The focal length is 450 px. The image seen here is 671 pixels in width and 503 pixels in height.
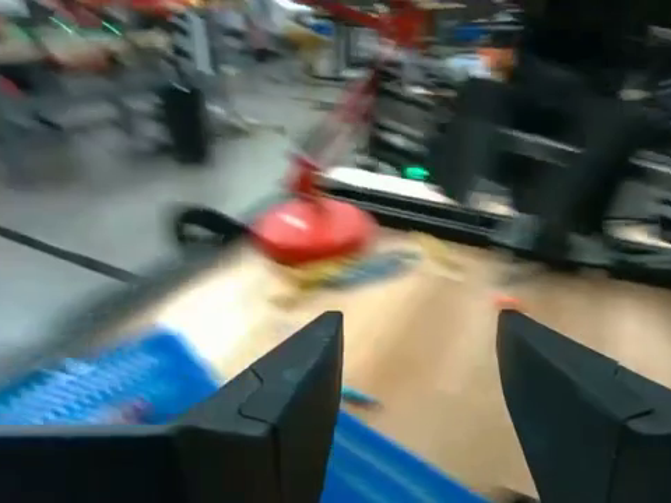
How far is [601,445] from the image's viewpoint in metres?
0.061

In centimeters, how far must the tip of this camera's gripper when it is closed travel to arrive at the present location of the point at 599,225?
12.9

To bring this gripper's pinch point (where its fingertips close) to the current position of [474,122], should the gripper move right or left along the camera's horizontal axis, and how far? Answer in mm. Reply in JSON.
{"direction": "right", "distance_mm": 40}

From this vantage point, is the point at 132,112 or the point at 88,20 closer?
the point at 88,20

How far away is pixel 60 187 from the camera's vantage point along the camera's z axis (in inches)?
126.53

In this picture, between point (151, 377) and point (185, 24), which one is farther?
point (185, 24)

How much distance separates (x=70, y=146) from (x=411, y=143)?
14.371 ft

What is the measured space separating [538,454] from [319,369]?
0.044m

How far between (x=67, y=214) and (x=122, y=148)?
4.181 ft

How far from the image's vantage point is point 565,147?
0.599 ft

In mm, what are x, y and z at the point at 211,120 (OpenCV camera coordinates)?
(-935, -1001, 3582)

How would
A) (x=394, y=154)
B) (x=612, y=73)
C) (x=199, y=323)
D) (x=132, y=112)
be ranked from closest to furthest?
1. (x=612, y=73)
2. (x=394, y=154)
3. (x=199, y=323)
4. (x=132, y=112)

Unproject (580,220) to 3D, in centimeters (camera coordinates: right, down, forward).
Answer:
(10.6, -1.4, 18.5)

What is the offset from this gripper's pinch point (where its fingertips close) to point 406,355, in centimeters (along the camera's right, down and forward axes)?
(4.3, 7.5, 29.8)

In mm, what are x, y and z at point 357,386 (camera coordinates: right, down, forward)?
(19, 112, 376)

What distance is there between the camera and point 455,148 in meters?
0.203

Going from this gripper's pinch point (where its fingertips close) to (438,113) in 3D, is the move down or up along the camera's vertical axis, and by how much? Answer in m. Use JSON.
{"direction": "up", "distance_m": 0.084}

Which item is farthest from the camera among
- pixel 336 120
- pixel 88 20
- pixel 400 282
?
pixel 88 20

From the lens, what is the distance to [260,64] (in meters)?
5.748

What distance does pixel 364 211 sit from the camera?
652 mm

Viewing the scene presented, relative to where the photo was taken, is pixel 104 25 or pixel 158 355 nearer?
pixel 158 355

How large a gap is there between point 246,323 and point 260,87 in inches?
222.24

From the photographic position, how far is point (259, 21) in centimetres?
546.9

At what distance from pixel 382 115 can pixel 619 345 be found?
0.335m

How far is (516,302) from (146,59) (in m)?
3.971

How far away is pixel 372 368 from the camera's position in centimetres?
39.4

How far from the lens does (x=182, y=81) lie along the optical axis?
3.420 m
